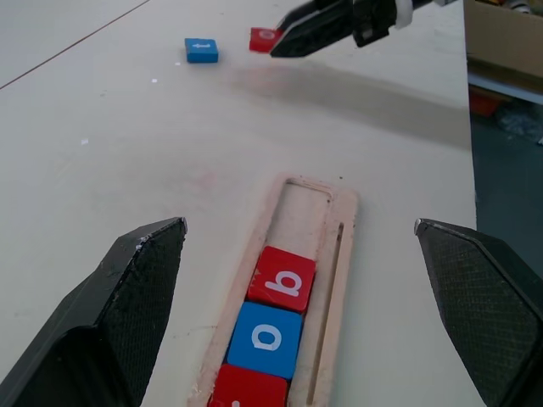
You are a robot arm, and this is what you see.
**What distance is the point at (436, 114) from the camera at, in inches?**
12.4 inches or so.

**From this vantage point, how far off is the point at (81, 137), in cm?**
Its depth is about 24.3 centimeters.

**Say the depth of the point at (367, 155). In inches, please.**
Maybe 10.4 inches.

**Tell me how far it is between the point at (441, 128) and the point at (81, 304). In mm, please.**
Around 319 millimeters, point to point.

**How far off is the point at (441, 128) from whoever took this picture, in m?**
It's 0.301 meters away.

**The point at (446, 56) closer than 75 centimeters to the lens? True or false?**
true

